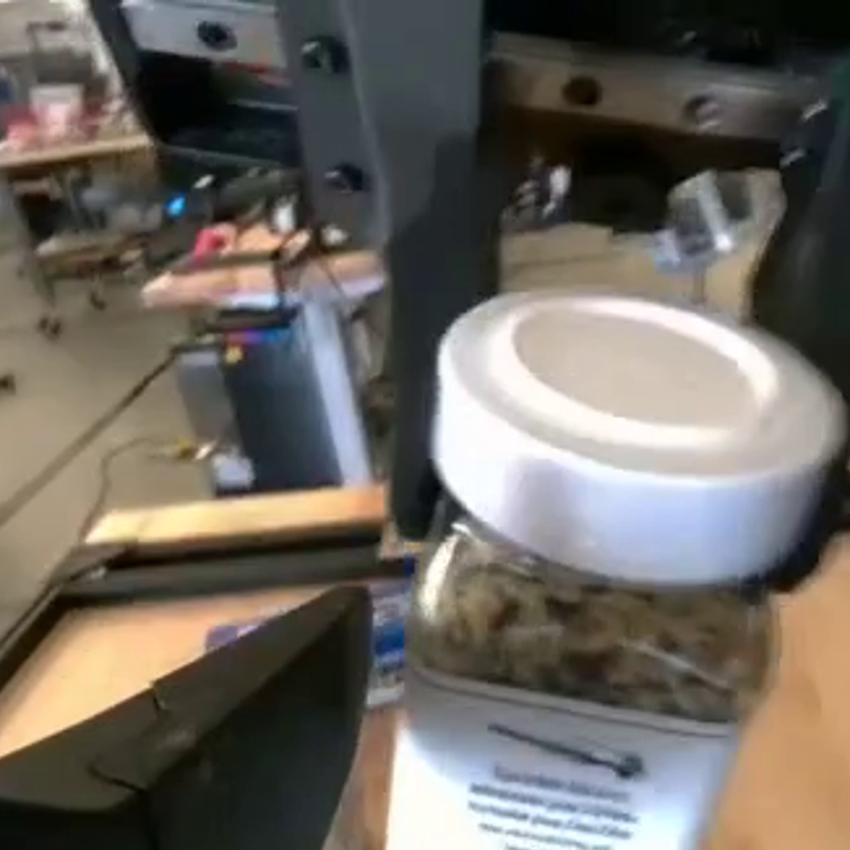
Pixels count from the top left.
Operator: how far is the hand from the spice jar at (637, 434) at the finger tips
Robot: My estimate: 1.5 inches.
